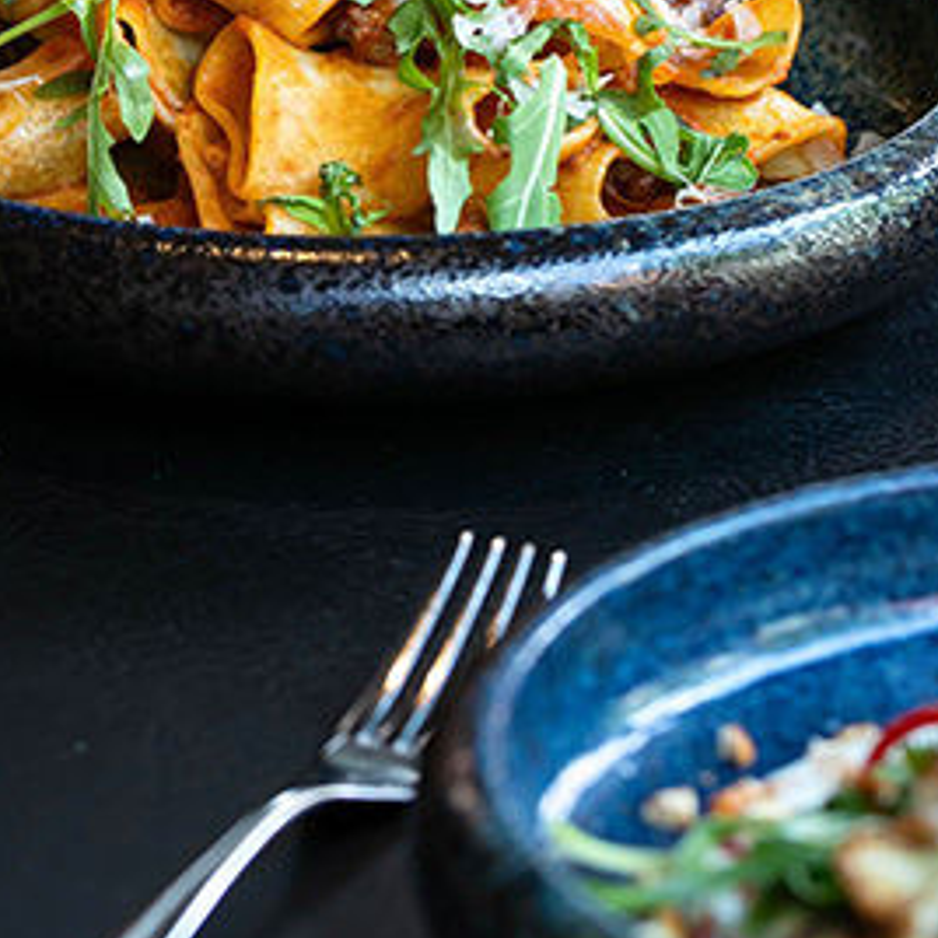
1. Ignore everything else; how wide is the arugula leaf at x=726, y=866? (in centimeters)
about 1.6 cm
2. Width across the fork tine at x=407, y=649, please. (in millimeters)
about 3 mm
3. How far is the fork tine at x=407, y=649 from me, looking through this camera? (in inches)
about 24.9 in
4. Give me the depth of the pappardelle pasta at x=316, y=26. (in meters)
about 0.757 m
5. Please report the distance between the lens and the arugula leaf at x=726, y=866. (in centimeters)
about 54.8 cm
